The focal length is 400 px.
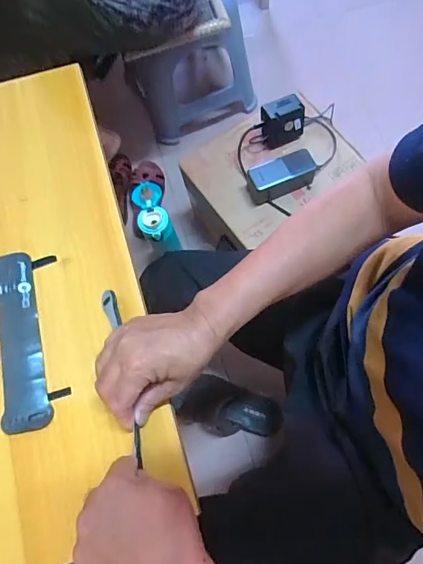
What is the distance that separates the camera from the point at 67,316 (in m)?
0.470

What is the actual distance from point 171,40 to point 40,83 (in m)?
0.362

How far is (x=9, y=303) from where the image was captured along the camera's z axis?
0.479 m

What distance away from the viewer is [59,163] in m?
0.550

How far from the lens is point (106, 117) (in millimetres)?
1511

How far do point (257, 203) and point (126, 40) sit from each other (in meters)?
0.388

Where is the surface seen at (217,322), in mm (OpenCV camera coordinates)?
(10, 41, 395)

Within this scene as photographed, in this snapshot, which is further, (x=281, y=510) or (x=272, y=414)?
(x=272, y=414)

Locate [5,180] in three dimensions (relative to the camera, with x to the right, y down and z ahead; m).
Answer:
(-0.252, -0.127, 0.540)

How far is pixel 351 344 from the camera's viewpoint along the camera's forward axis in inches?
18.66

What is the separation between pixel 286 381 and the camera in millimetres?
534

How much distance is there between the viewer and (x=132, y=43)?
79.5 cm

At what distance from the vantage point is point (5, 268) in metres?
0.492

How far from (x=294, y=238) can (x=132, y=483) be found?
25.5 cm

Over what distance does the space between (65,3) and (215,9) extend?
33.4cm

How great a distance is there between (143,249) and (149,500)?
0.769m

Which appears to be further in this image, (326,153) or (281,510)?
(326,153)

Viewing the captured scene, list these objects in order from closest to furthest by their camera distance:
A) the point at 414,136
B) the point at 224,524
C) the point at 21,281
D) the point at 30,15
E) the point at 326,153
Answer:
the point at 414,136
the point at 224,524
the point at 21,281
the point at 30,15
the point at 326,153

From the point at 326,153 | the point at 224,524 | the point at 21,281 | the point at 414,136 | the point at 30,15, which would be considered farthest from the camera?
the point at 326,153

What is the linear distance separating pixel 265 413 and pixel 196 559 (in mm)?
605

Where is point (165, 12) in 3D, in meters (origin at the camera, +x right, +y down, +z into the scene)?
(-0.071, -0.475, 0.728)

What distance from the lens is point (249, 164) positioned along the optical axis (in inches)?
33.34

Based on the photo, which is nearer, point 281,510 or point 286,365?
point 281,510
